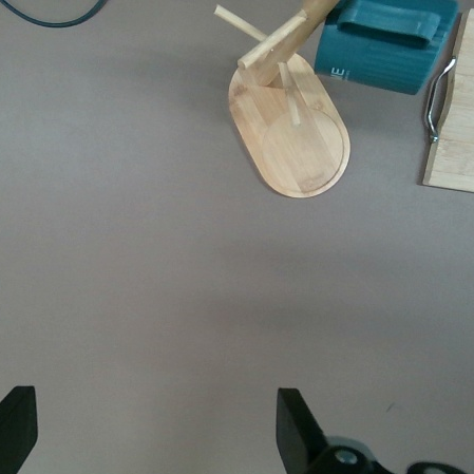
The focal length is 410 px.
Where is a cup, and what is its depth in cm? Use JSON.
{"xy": [385, 43], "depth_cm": 34.7}
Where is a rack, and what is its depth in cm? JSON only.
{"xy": [294, 137], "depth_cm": 58.8}
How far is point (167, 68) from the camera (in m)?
0.58
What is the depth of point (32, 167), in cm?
60.3
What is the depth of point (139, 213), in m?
0.61
